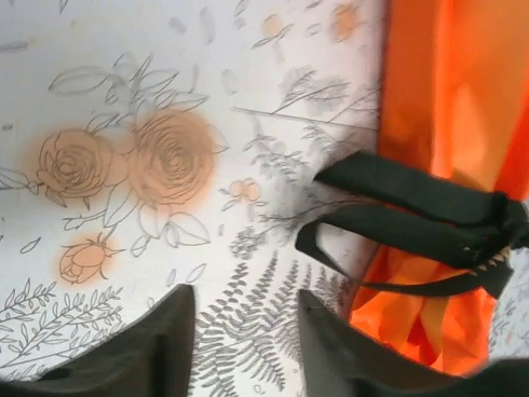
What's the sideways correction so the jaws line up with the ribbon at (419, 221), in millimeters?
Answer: Looks like 98 mm right.
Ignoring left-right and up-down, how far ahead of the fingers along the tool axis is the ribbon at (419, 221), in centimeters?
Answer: 8.2 cm more.
